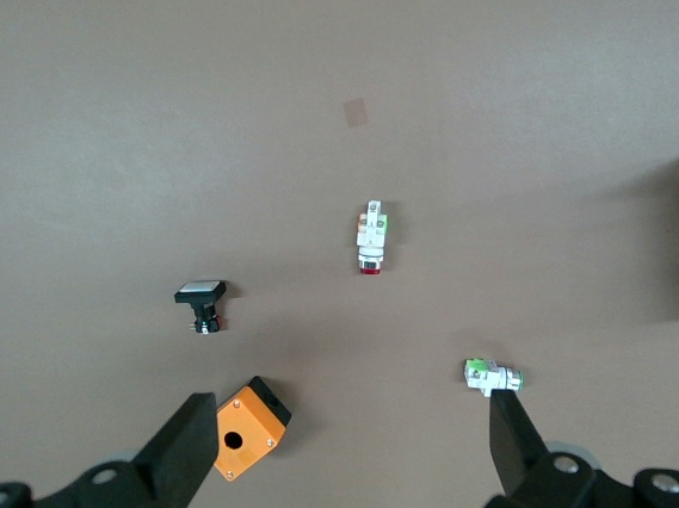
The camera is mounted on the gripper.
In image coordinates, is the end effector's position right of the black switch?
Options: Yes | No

Yes

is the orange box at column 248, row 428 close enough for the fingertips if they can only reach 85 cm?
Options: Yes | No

Yes

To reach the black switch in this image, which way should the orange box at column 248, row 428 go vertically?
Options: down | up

up

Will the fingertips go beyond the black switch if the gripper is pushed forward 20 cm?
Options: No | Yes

No

